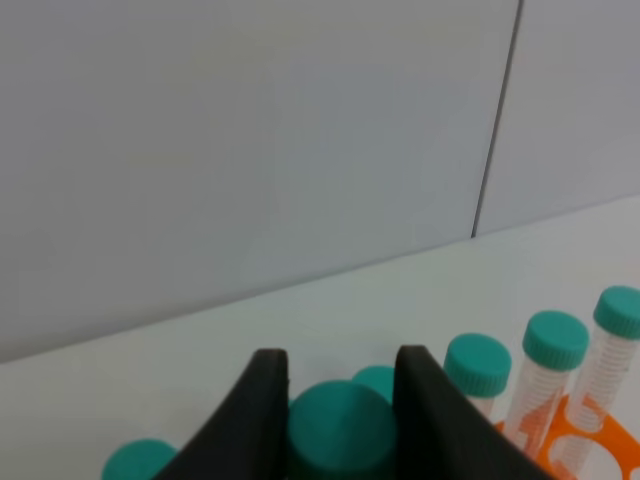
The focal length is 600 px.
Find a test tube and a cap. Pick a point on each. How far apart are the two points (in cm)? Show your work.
Test tube: pixel (556, 337), depth ≈ 21.0 cm
Cap: pixel (616, 314), depth ≈ 22.8 cm
Difference in the image plane ≈ 2.9 cm
Depth difference = 22.8 - 21.0 = 1.8 cm
Straight-line distance = √(difference in the image plane² + depth difference²) = √(2.9² + 1.8²) = 3.4 cm
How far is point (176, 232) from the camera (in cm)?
35.2
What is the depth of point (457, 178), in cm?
43.9
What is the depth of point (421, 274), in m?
0.43
